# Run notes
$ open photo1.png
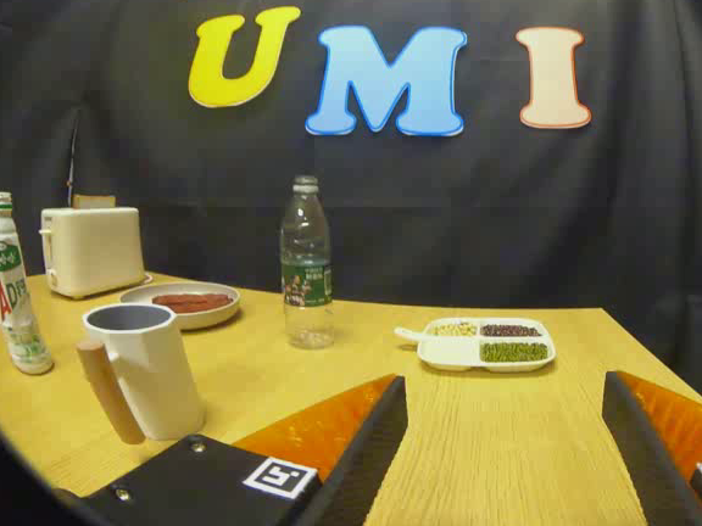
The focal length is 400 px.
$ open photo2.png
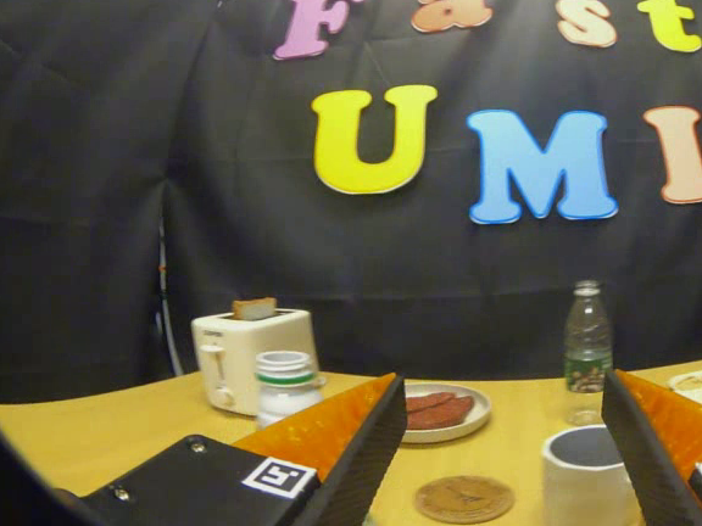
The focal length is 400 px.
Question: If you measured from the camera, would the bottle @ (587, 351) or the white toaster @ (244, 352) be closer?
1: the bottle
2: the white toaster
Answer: 1

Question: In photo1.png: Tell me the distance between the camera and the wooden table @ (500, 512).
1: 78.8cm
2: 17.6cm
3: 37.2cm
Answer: 2

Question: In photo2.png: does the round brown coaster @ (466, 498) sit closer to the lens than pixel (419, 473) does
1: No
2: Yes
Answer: 2

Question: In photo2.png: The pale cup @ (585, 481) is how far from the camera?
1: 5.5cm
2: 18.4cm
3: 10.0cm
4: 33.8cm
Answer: 2

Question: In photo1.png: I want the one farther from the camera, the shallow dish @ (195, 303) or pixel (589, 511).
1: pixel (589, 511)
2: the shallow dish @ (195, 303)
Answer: 2

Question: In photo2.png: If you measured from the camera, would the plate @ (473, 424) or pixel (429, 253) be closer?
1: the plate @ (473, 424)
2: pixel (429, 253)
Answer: 1

